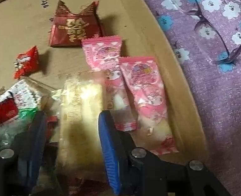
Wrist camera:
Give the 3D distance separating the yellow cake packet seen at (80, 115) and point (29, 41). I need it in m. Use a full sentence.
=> In the real scene, the yellow cake packet seen at (80, 115) and point (29, 41) are separated by 0.126 meters, point to point.
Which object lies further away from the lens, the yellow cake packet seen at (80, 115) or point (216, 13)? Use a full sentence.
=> Out of the yellow cake packet seen at (80, 115) and point (216, 13), the one further from the camera is point (216, 13).
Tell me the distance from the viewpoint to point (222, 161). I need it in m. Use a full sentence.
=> Point (222, 161) sits 0.165 meters from the camera.
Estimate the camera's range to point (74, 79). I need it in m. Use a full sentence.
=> Point (74, 79) has a depth from the camera of 0.159 meters.
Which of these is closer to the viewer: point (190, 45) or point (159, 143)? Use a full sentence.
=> Of point (190, 45) and point (159, 143), the camera is closer to point (159, 143).
